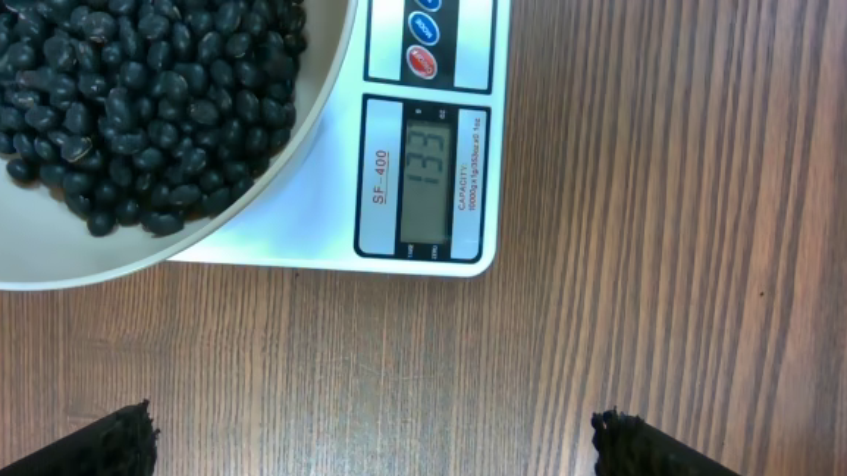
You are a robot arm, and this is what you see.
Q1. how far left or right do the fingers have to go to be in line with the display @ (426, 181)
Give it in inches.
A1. right 0.7 in

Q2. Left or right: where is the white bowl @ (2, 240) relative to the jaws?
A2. left

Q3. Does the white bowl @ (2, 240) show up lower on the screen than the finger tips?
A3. no

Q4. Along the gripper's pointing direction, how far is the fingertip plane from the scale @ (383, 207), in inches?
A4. 4.7 in

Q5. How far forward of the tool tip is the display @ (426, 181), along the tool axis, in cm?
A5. 12.7 cm

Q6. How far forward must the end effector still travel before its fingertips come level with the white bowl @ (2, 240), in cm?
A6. 6.2 cm

